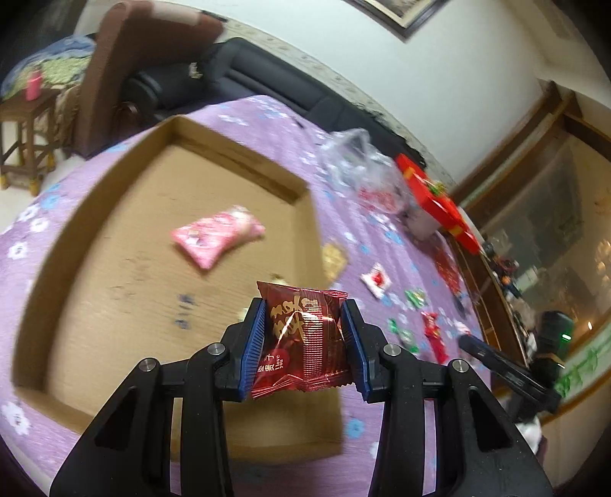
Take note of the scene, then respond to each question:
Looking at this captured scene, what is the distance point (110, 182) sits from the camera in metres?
0.129

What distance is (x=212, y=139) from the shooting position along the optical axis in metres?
0.250

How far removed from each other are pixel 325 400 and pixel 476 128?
2195 millimetres

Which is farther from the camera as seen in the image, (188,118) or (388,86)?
(388,86)

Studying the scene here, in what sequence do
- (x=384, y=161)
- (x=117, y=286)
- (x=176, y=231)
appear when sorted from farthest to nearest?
(x=384, y=161)
(x=176, y=231)
(x=117, y=286)

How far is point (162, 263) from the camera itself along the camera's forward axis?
15.7 cm

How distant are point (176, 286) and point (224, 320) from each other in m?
0.044

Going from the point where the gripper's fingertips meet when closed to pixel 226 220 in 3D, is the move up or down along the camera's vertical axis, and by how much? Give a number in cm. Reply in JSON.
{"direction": "up", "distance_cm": 6.1}

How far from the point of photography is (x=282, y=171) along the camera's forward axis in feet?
0.963

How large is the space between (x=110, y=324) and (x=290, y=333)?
0.386ft

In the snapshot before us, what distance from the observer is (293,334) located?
0.315 ft

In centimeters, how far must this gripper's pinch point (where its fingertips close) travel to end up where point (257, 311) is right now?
3.4

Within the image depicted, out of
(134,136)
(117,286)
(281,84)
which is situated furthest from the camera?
(281,84)

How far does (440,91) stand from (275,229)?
6.201ft

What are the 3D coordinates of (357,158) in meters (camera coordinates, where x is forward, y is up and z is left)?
(0.434, 0.180, -0.109)

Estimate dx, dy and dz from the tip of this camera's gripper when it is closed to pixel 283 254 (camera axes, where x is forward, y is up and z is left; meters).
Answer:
(0.126, 0.031, 0.020)

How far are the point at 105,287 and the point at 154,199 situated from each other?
97 millimetres

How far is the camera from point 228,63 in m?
1.103

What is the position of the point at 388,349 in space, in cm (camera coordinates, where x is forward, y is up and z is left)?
(7.6, -3.6, -3.1)

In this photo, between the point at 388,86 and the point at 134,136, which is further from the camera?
the point at 388,86

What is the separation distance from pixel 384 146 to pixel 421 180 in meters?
1.068

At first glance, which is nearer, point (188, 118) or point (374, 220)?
point (188, 118)

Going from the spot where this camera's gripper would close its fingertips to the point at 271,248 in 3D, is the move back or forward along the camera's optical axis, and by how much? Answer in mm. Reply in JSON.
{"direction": "forward", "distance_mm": 118}

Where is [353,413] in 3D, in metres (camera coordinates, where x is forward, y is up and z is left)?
(0.182, -0.156, -0.049)

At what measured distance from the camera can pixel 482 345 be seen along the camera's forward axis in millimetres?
205

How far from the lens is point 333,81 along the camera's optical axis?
4.513ft

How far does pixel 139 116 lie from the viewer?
33.05 inches
